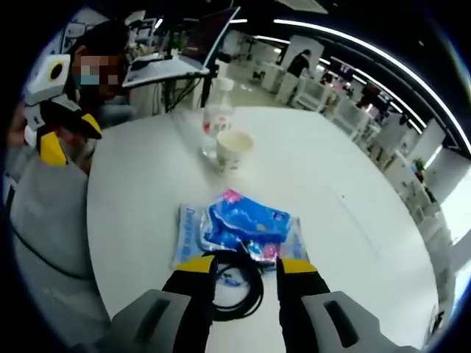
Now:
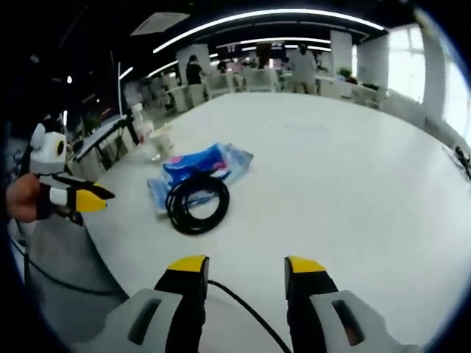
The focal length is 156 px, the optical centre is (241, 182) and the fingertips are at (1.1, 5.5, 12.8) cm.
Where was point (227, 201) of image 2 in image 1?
[255, 301]
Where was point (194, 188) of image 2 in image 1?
[229, 262]
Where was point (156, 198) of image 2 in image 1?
[181, 241]
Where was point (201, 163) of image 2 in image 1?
[252, 237]
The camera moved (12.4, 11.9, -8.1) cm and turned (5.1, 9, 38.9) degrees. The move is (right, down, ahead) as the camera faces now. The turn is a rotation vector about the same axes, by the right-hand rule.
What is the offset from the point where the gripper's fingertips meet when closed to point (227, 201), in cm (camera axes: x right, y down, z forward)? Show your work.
Match in image 1: (255, 301)
Lens distortion: too large to triangulate
Depth by eye ≈ 24.4 cm
Right of the camera = (x - centre x) * depth / focal length = (227 - 241) * 24.4 / 156 = -2.2 cm
Down from the camera = (y - centre y) * depth / focal length = (201 - 182) * 24.4 / 156 = 3.0 cm
From the fingertips = (right, down, depth) - fingertips = (-2.2, 3.0, 24.4) - (1.1, 5.5, 12.8) = (-3.3, -2.5, 11.6) cm
Between the fingers? no
